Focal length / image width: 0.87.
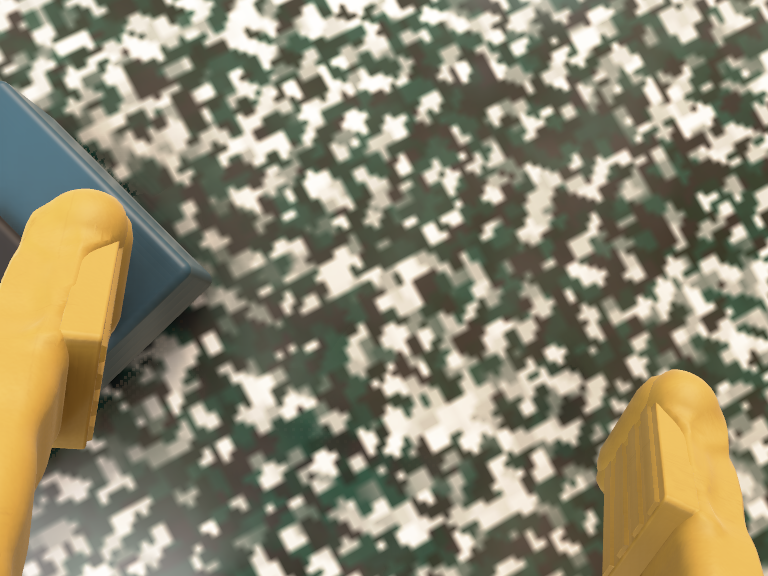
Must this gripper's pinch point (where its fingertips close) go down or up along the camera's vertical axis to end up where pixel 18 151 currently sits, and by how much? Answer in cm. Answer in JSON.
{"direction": "up", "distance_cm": 3.8}

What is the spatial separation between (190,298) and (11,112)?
2.04 inches

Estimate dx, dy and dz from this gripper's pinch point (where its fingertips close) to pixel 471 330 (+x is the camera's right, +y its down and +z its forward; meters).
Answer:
(0.021, 0.000, 0.029)

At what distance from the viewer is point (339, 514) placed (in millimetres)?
158

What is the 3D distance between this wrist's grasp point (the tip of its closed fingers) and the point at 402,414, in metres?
0.033

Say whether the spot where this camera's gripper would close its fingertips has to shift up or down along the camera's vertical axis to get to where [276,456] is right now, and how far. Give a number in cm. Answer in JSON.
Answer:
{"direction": "down", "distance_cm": 2.9}

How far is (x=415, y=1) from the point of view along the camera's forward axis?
0.170 m

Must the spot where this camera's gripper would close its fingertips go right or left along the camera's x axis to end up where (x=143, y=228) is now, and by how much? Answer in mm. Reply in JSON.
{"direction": "left", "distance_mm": 48}

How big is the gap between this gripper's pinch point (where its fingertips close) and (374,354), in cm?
2.7

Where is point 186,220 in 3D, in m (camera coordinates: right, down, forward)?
(-0.047, -0.016, 0.162)

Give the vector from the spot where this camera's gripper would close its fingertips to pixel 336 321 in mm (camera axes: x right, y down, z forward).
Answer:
(-11, -3, 27)

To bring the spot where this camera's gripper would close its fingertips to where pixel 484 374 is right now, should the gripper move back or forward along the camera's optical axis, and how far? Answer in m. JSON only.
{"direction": "forward", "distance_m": 0.028}

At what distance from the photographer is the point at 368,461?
16.0 centimetres

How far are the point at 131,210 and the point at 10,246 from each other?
0.023 metres

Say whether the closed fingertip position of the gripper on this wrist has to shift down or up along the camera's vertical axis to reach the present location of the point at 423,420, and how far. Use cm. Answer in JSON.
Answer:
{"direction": "down", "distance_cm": 2.1}

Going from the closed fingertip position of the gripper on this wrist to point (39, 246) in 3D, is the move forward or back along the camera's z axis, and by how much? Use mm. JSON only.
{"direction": "back", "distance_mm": 29}

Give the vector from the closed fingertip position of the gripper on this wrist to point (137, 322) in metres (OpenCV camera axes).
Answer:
(-0.049, -0.004, -0.001)

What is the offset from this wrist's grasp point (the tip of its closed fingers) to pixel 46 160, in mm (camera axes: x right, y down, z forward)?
(-68, -36, 0)

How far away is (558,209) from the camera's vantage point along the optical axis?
16.8 centimetres
